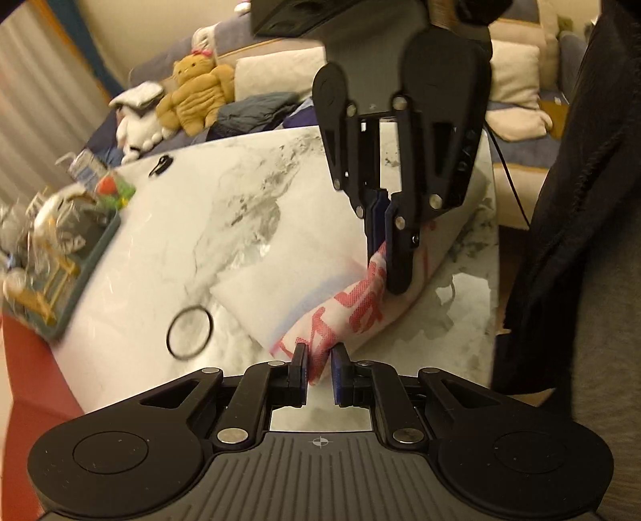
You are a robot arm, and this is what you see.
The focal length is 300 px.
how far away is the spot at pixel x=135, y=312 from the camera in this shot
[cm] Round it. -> around 32 cm
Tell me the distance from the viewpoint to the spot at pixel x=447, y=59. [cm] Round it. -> around 9 cm
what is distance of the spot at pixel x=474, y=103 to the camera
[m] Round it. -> around 0.09 m
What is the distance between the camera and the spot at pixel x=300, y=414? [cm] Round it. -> around 21 cm
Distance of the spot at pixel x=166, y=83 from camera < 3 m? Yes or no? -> yes
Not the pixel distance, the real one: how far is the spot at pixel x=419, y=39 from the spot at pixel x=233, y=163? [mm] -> around 370 mm
